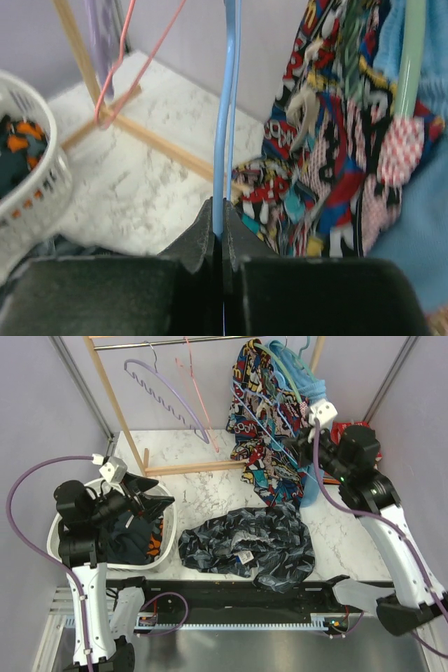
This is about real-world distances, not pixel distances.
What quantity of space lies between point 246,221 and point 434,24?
417mm

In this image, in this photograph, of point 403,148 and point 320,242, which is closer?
point 403,148

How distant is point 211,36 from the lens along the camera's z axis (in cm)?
67.9

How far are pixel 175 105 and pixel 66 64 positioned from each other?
0.362 meters

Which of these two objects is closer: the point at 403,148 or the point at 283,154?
the point at 403,148

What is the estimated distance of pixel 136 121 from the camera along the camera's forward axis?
0.730 m

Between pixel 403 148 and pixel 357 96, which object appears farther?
pixel 357 96

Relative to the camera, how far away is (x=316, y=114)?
1.058ft

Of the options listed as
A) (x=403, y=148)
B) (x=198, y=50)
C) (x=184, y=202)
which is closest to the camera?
(x=403, y=148)

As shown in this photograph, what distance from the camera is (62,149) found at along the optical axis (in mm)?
605

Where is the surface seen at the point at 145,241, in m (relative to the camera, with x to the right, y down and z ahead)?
(-0.158, 0.149, 0.550)

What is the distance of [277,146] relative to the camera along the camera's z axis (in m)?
0.583

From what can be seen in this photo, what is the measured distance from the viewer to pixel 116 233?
0.555m

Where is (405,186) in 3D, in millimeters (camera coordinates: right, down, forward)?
(118, 12, 177)

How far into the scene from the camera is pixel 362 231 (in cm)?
19.1

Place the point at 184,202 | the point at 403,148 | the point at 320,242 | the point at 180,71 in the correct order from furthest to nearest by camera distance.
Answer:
the point at 180,71 > the point at 184,202 > the point at 320,242 > the point at 403,148

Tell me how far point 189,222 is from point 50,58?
2.036ft

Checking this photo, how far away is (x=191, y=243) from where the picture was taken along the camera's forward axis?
0.088 m

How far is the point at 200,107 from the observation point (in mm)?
775

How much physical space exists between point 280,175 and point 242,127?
0.225 meters

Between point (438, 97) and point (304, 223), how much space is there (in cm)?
16.0

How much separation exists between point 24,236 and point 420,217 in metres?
0.596

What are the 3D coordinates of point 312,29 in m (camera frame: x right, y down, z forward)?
(0.134, -0.208, 0.412)
